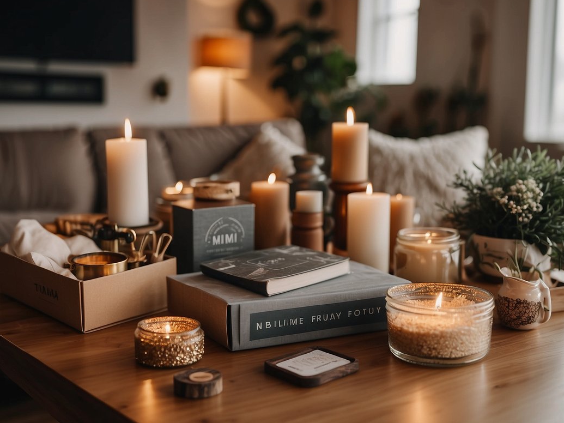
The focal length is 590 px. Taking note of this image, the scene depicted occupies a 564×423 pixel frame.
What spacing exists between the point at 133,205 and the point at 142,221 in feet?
0.13

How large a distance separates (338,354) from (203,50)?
13.6 feet

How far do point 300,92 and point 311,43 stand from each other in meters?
0.41

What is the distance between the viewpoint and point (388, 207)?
118 cm

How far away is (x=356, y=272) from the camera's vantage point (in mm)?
1007

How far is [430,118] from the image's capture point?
4.23 m

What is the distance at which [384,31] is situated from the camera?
4.89 meters

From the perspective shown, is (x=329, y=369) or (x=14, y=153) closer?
(x=329, y=369)

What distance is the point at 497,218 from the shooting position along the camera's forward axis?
3.75 feet

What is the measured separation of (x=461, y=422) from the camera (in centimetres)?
65

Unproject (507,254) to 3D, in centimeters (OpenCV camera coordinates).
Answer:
(43, 8, 112)

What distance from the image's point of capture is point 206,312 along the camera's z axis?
888 millimetres

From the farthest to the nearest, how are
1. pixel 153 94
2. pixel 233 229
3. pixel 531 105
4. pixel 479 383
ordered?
1. pixel 153 94
2. pixel 531 105
3. pixel 233 229
4. pixel 479 383

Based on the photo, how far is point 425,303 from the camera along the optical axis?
2.84ft

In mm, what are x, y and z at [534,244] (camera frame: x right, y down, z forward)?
(469, 61, 1085)

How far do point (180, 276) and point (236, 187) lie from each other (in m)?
0.30

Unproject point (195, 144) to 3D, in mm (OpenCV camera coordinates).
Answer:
(-417, -321, 2853)

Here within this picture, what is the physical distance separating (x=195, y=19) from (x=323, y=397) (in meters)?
4.53

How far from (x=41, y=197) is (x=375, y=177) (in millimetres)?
1418

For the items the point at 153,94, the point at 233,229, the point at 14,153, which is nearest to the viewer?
the point at 233,229

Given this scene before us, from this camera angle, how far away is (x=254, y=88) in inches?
205

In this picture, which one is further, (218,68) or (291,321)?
(218,68)

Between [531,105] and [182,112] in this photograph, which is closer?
[531,105]
